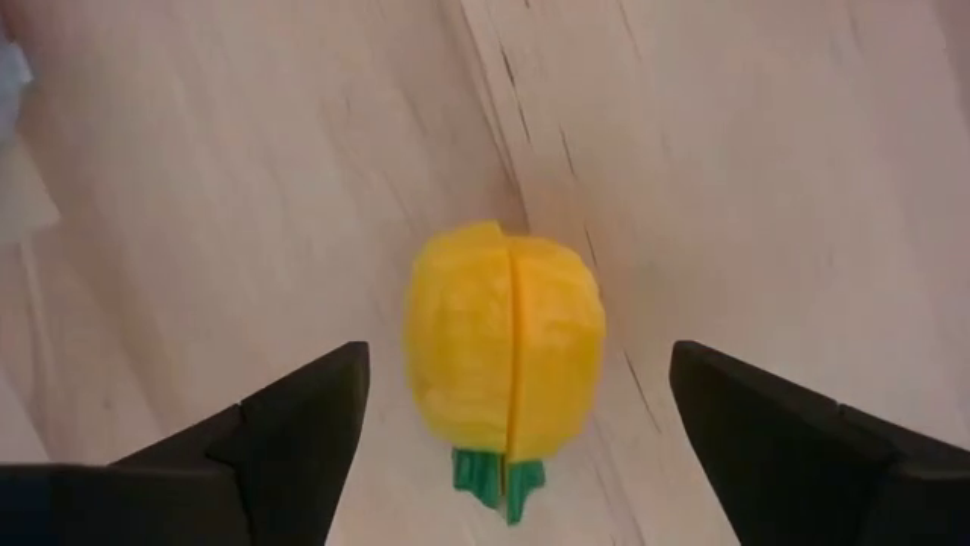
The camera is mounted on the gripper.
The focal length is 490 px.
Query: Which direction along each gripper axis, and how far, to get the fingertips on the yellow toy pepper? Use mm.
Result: 6mm to the left, 10mm up, 8mm back
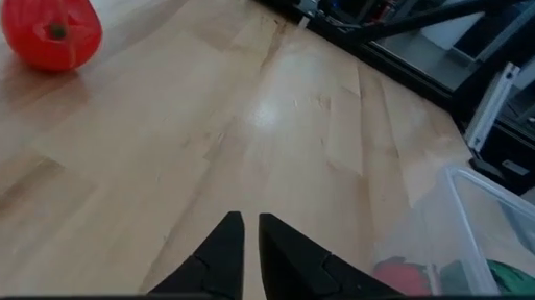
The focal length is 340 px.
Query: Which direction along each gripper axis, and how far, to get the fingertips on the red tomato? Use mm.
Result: 114mm to the left, 73mm up, 125mm forward
